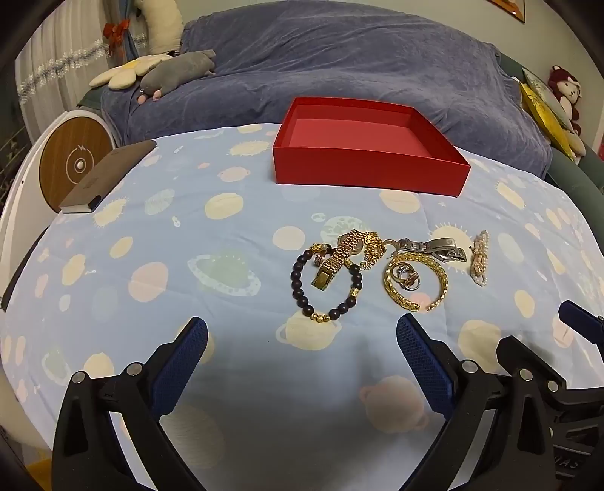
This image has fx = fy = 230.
Prompt: In this picture, how far from the camera is the spot at column 423, row 436? I need it in cm.
Response: About 10.3 cm

Prompt: depth check: the empty red box at column 367, row 170 beyond the silver watch at column 433, row 249?
Response: Yes

Prompt: How far off is the spot at column 464, row 197 from whoever took this picture? I need it in cm.
Response: About 25.6 cm

Prompt: What is the depth value of the purple-blue blanket at column 339, row 64? I need it in cm.
Response: About 82.7 cm

Prompt: Can you tell if the spot at column 261, row 320 is closer to the camera than the spot at column 157, row 147?
Response: Yes

Prompt: When you look at this photo, can you tell me which of the two, the spot at column 185, row 310 or the spot at column 361, row 109, is positioned farther away from the camera that took it?
Response: The spot at column 361, row 109

Prompt: What depth would a depth sensor at the camera report for the spot at column 147, row 264? I need it in cm.
Response: About 19.5 cm

Prompt: The empty red box at column 367, row 170 is how far from the purple-blue blanket at column 339, row 64? I need it in cm.
Response: About 99.4 cm

